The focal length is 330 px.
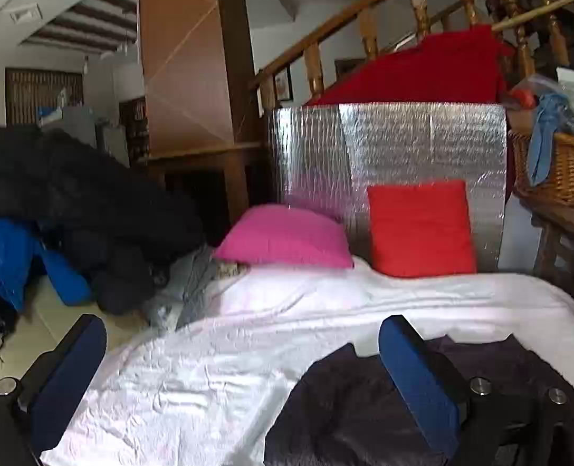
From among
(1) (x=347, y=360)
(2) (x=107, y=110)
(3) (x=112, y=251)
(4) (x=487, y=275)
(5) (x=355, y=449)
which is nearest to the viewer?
(5) (x=355, y=449)

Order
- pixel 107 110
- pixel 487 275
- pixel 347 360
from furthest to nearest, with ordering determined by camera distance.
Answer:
pixel 107 110 > pixel 487 275 > pixel 347 360

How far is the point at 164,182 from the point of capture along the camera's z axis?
1.232m

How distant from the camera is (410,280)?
0.984 meters

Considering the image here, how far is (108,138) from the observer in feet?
14.133

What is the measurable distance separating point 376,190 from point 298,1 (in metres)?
4.019

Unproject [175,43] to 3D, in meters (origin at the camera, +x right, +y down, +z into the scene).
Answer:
(-0.421, -0.759, 1.073)

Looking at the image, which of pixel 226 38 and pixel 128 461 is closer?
pixel 128 461

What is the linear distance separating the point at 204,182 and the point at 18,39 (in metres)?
3.786

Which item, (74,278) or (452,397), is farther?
(74,278)

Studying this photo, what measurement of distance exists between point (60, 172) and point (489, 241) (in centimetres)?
151.9

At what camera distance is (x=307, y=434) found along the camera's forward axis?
38.4 centimetres

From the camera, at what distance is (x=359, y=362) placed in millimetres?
587

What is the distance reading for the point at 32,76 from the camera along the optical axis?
3.123m

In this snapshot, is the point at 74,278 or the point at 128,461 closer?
the point at 128,461

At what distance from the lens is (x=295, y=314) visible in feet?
2.828

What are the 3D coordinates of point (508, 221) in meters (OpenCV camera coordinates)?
(0.970, -0.040, 1.167)

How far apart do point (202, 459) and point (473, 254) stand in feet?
3.562

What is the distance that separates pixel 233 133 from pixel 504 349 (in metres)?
1.082

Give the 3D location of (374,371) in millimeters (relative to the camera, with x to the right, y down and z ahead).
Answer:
(174, 264, 568)

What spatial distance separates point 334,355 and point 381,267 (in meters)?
0.585

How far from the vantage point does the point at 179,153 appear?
1177mm

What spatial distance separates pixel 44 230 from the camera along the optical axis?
56.5 centimetres
